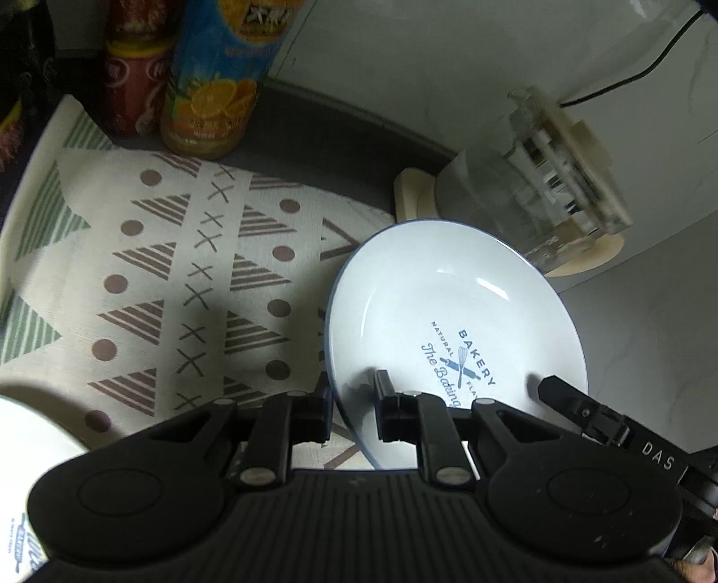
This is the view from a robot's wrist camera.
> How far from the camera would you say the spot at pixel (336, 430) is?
The camera is 0.23 m from the spot at pixel (336, 430).
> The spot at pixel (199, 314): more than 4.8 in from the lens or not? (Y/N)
Y
